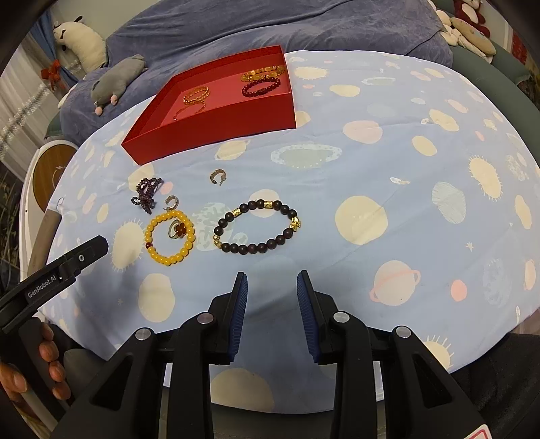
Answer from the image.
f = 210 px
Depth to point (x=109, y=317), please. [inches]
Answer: 6.7 inches
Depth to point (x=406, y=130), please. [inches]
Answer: 7.8 inches
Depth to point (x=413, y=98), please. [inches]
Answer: 8.8 inches
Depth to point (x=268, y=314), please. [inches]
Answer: 5.8 inches
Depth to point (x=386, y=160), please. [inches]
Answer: 7.2 inches
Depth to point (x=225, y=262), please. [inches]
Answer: 6.8 inches
